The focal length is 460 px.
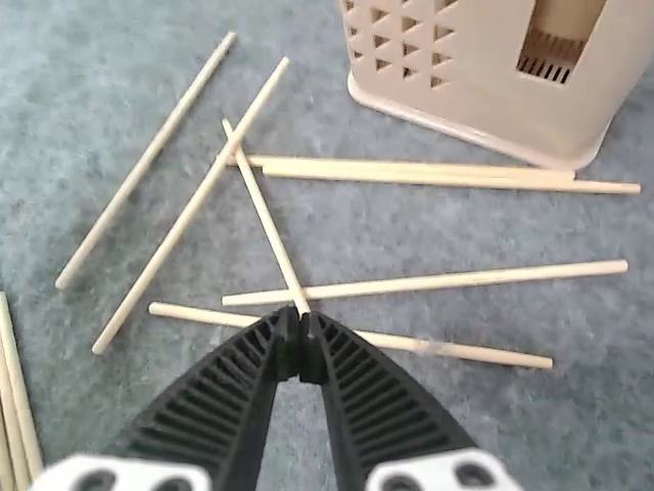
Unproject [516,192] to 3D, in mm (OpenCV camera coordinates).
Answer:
(94, -28, 241)

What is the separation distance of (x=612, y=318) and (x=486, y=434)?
78 mm

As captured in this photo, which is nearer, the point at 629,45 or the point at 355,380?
the point at 355,380

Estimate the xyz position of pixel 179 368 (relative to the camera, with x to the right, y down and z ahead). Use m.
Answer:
(-0.078, 0.061, 0.228)

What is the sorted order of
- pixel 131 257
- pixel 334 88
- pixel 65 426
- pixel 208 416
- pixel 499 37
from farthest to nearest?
pixel 334 88
pixel 131 257
pixel 65 426
pixel 499 37
pixel 208 416

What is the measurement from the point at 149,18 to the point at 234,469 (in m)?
0.342

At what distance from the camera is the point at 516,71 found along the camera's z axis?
20.2cm

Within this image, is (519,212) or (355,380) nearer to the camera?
(355,380)

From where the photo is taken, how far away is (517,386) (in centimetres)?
20.5

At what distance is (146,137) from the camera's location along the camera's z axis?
0.944 feet

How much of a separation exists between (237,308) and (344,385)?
0.145 metres

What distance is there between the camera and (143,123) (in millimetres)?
293

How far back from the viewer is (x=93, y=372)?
0.765 ft

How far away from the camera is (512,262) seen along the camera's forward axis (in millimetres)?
227

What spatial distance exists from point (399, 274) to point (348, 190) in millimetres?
56

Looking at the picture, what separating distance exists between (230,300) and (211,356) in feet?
0.439

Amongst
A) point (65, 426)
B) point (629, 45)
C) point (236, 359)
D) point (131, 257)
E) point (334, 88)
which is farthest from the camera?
point (334, 88)

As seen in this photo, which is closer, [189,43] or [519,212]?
[519,212]

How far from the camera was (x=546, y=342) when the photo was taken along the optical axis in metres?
0.211

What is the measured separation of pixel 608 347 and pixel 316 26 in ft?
0.833

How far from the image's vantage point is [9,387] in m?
0.235

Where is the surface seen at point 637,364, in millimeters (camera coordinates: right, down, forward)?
(132, 52, 202)

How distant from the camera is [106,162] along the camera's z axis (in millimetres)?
284
